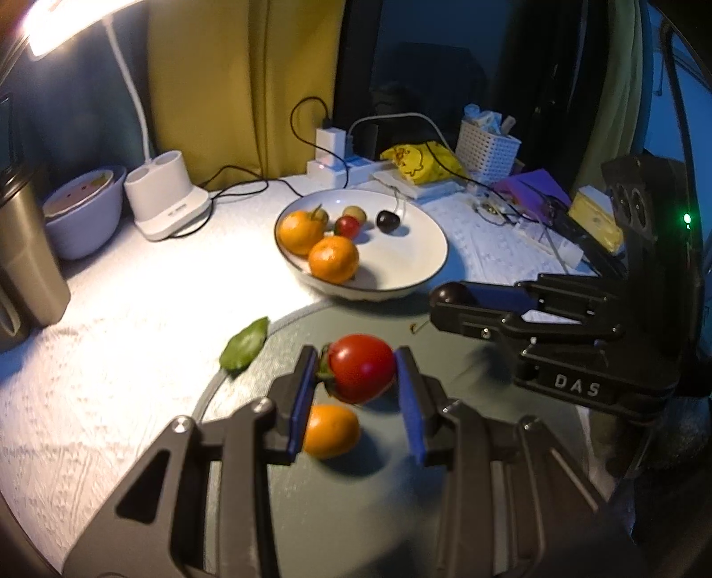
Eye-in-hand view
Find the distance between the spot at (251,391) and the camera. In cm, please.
The camera sees the spot at (251,391) at a depth of 16.7 centimetres.

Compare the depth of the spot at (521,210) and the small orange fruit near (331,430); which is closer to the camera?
In the depth comparison of the spot at (521,210) and the small orange fruit near (331,430), the closer one is the small orange fruit near (331,430).

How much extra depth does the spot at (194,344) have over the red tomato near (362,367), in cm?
The distance from the camera to the spot at (194,344) minus the distance to the red tomato near (362,367) comes out to 8.3 centimetres.

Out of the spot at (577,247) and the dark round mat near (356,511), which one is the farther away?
Between the spot at (577,247) and the dark round mat near (356,511), the greater distance from the camera belongs to the spot at (577,247).

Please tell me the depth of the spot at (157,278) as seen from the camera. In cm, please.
The estimated depth of the spot at (157,278) from the camera is 22.5 centimetres.

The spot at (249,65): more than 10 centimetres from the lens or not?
Yes

